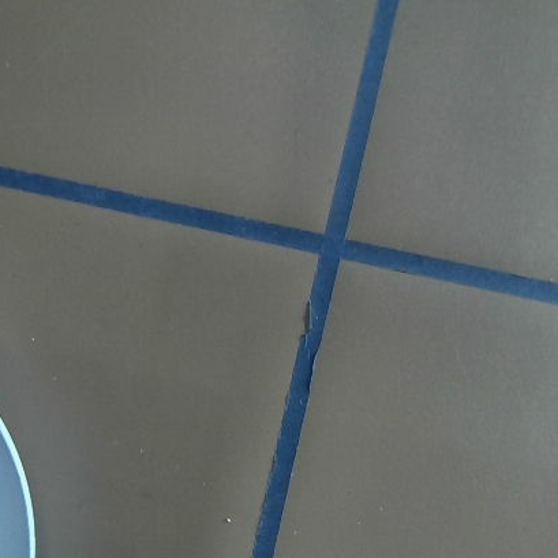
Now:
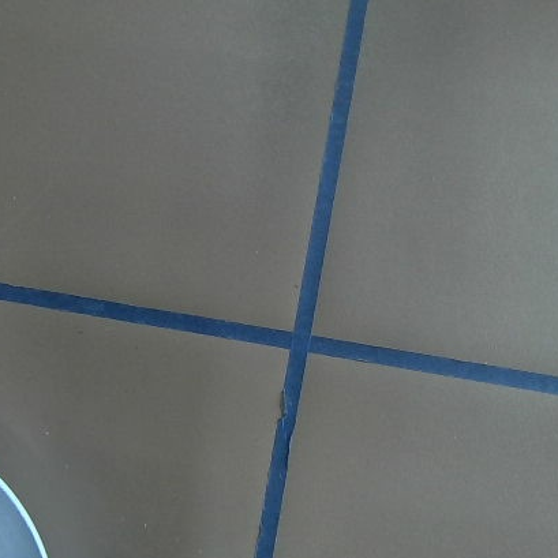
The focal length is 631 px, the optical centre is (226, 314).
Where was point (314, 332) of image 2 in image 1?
[349, 235]
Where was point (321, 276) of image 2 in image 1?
[361, 170]
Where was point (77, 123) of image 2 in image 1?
out of view
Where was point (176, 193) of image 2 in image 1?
[195, 65]
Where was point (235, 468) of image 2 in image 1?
[248, 389]
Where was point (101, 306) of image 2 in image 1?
[102, 195]
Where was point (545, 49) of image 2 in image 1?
out of view
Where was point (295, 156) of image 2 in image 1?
[337, 27]
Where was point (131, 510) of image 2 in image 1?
[126, 432]
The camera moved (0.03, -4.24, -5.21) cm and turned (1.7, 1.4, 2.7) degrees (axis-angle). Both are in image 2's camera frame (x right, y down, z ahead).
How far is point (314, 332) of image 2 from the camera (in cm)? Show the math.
Match in image 1: (349, 235)
Lens distortion: small
With the camera's turn undone = (349, 235) rotated by (-1.7, -1.4, -2.7) degrees = (329, 249)
Shift in y = 249 - 332 = -83 px
Pixels from centre = 249 - 314 = -65 px
Depth = (focal length * move down - pixels from centre * move ahead) / shift = (631 * (-4.24) - (-65) * (-5.21)) / (-83) = (-2675.44 - 338.65) / (-83) = -3014.09 / (-83) = 36.3 cm
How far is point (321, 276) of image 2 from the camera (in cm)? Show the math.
Match in image 1: (361, 170)
Lens distortion: small
With the camera's turn undone = (361, 170) rotated by (-1.7, -1.4, -2.7) degrees = (338, 184)
Shift in y = 184 - 276 = -92 px
Pixels from centre = 184 - 314 = -130 px
Depth = (focal length * move down - pixels from centre * move ahead) / shift = (631 * (-4.24) - (-130) * (-5.21)) / (-92) = (-2675.44 - 677.3) / (-92) = -3352.74 / (-92) = 36.4 cm
